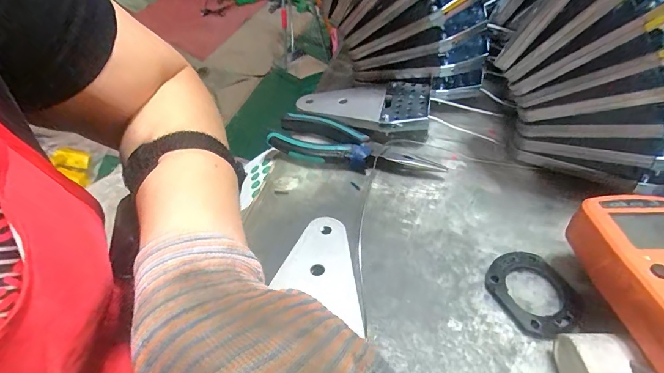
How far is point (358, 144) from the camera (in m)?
0.320
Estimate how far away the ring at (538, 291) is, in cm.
24.5
